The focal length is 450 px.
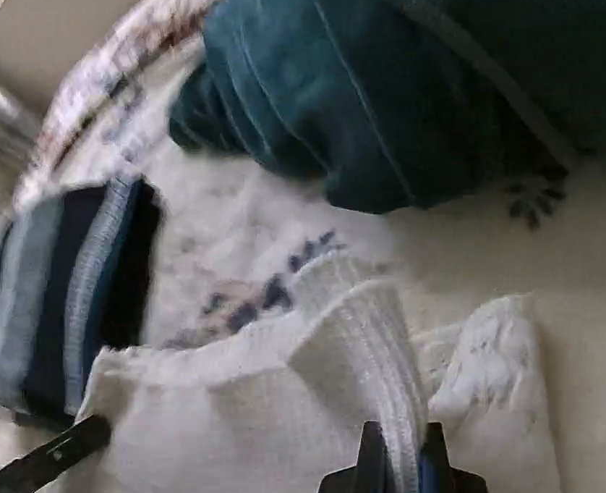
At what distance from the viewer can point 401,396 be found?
0.122m

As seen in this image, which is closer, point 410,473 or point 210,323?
point 410,473

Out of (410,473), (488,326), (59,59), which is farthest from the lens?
(59,59)

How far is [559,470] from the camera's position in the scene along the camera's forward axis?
14.1cm

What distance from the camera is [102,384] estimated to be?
9.24 inches

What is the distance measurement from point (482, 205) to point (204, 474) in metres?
0.192

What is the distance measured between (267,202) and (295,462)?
19.4 centimetres

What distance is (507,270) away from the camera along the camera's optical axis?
0.198 m

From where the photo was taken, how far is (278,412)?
6.41 inches

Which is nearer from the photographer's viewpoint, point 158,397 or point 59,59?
point 158,397

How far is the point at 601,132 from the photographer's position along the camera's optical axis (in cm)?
16.4

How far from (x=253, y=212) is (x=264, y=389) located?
0.167 meters

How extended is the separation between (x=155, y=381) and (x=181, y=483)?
55mm

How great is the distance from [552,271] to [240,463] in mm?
165

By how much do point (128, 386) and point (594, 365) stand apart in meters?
0.236

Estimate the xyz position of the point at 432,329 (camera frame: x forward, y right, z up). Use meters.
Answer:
(0.200, 0.061, -0.039)

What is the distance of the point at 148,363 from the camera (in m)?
0.226

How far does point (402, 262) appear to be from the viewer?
23.2cm

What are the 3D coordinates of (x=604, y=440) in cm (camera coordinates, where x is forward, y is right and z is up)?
(13.7, 12.0, -7.6)

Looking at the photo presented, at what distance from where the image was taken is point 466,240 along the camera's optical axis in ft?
0.715

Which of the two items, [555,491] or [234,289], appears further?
[234,289]

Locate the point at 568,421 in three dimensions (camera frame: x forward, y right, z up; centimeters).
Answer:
(14.9, 10.8, -7.0)

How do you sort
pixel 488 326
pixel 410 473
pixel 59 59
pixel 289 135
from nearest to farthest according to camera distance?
pixel 410 473, pixel 488 326, pixel 289 135, pixel 59 59
